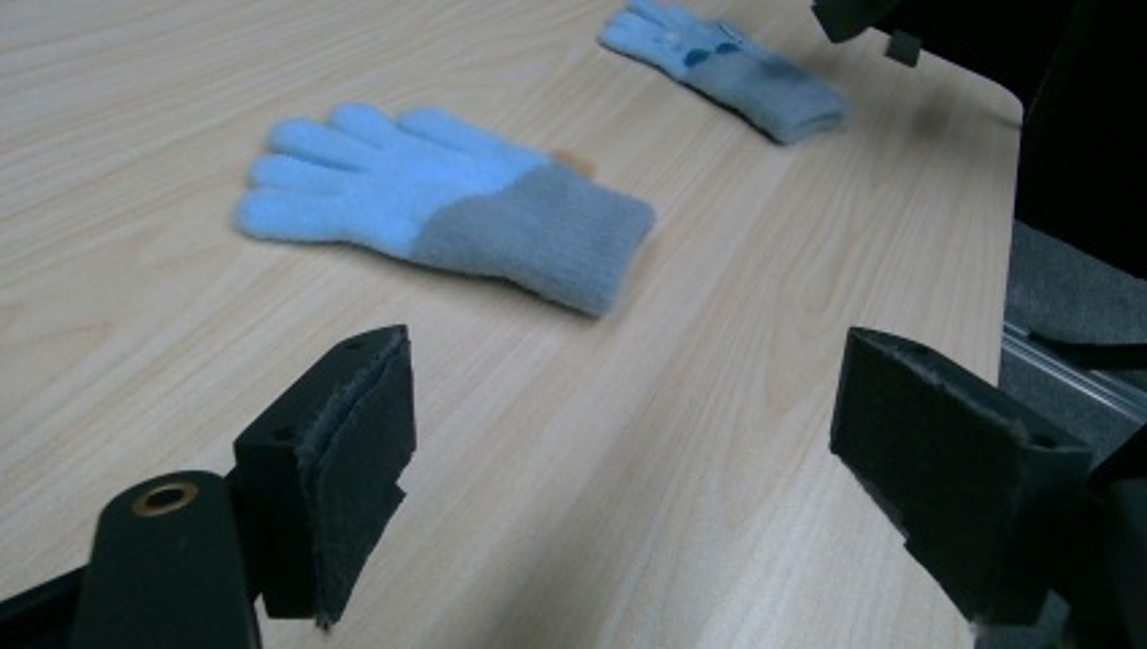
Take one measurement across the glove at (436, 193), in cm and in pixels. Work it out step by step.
Real size ≈ 12.9 cm
Endpoints: (270, 155), (639, 241)
Apparent size = √((639 − 270)² + (241 − 155)²) = 379 px
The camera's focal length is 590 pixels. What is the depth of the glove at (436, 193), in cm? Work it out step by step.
Distance from the camera = focal length × real size / apparent size = 590 × 12.9 / 379 = 20.1 cm
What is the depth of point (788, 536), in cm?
15.9
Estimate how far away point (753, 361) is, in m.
0.20
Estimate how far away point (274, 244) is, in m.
0.18
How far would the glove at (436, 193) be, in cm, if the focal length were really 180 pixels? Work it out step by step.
Distance from the camera = focal length × real size / apparent size = 180 × 12.9 / 379 = 6.1 cm
